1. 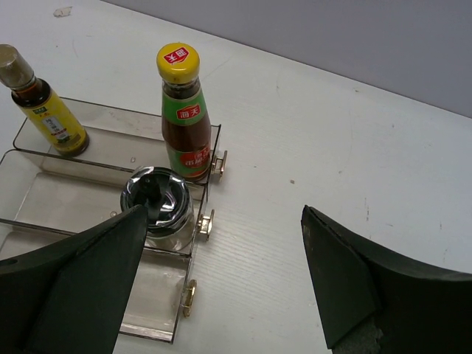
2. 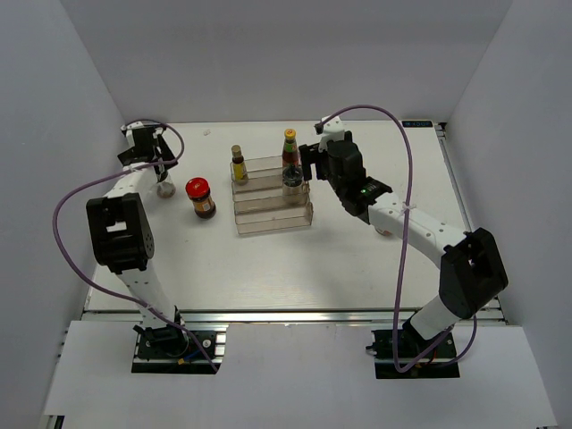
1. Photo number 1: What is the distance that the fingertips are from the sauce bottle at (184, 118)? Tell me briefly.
Approximately 14.1 centimetres.
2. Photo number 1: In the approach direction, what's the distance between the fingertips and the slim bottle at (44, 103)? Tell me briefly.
Approximately 16.6 centimetres.
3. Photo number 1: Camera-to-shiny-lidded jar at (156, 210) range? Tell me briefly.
Estimated at 25.2 centimetres.
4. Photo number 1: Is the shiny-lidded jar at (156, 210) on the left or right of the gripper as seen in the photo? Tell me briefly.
Easy: left.
